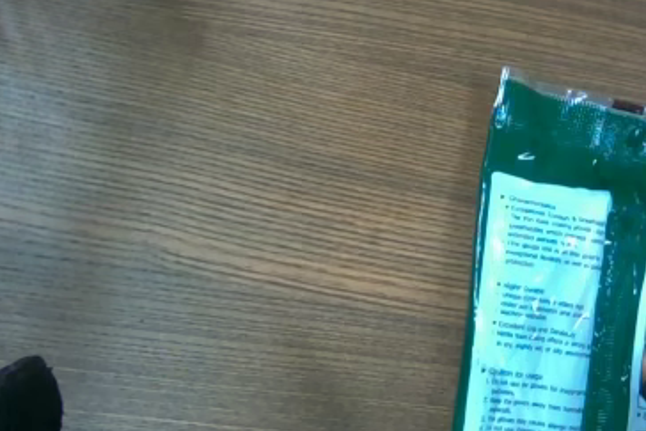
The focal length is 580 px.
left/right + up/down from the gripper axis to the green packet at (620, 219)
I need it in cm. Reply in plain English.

To center the green packet at (620, 219) on the tool axis, the gripper moves 10.8 centimetres to the right and 4.6 centimetres down.

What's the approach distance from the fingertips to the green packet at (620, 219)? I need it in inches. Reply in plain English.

The forward offset of the green packet at (620, 219) from the gripper's fingertips along the approach axis is 5.4 inches.

